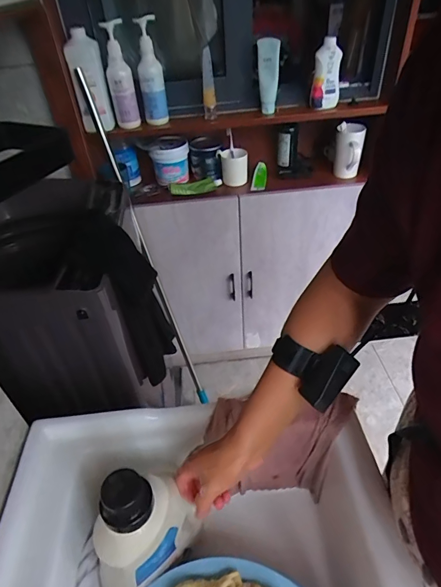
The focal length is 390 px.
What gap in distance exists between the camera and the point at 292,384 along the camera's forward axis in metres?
0.452

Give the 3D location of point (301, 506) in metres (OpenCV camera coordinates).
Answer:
(0.140, 0.367, 0.669)

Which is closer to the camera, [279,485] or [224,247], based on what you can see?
[279,485]

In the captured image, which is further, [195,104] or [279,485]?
[195,104]

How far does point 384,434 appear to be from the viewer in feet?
4.725

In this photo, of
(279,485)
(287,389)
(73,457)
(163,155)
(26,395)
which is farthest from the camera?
(163,155)

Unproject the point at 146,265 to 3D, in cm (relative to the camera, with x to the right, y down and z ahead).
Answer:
(-15.9, -6.0, 83.2)

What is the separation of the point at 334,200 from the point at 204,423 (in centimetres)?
89.5

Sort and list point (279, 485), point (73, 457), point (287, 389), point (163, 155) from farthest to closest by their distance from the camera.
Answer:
point (163, 155) → point (279, 485) → point (73, 457) → point (287, 389)

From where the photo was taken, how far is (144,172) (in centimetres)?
131.2

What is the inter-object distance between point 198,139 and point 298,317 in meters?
0.979

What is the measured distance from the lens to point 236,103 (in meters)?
1.190

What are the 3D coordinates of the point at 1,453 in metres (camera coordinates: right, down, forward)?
(-0.295, 0.216, 0.523)

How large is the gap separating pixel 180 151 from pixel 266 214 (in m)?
0.344

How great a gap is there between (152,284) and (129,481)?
48.0 centimetres

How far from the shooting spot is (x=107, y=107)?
3.480 ft

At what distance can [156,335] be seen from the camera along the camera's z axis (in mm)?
941

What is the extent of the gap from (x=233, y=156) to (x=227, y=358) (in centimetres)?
83.9

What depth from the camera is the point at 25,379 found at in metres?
0.829

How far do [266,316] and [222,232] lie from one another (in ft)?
1.360

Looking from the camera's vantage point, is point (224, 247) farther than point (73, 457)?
Yes

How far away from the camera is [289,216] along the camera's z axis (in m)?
1.253

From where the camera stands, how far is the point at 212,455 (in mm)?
461
